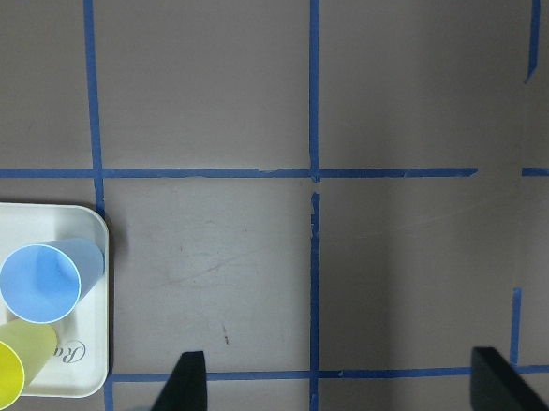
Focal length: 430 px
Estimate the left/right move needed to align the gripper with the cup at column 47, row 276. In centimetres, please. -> left by 28.8
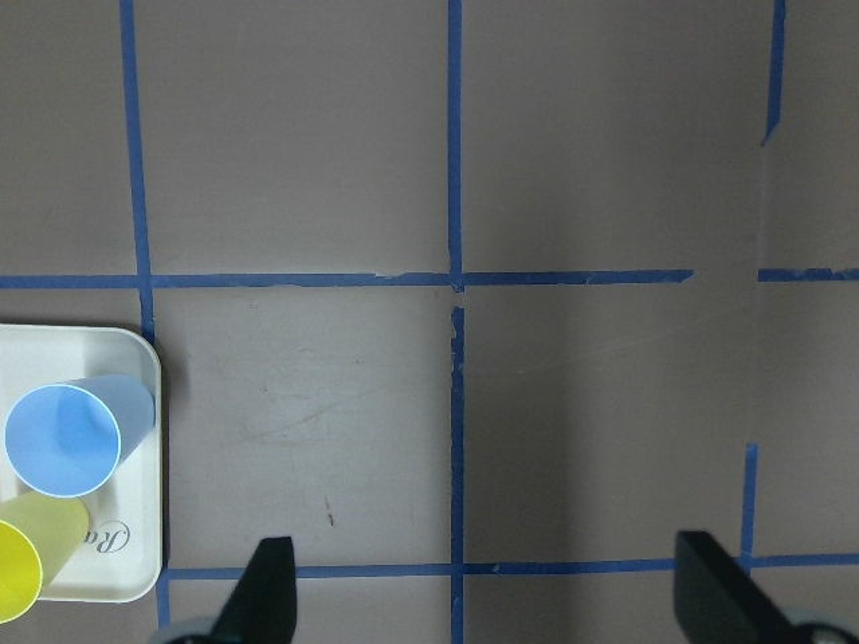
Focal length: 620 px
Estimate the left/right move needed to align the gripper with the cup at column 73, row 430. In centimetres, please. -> left by 28.5
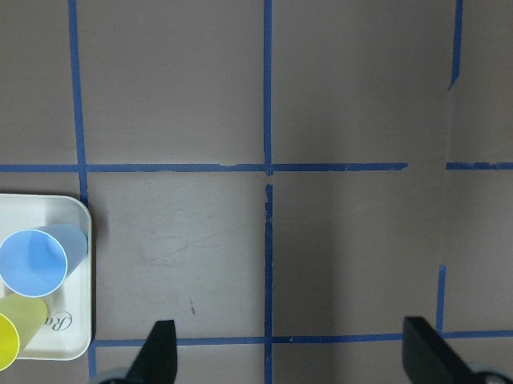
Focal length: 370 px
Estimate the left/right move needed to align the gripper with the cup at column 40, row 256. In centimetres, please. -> left by 28.8
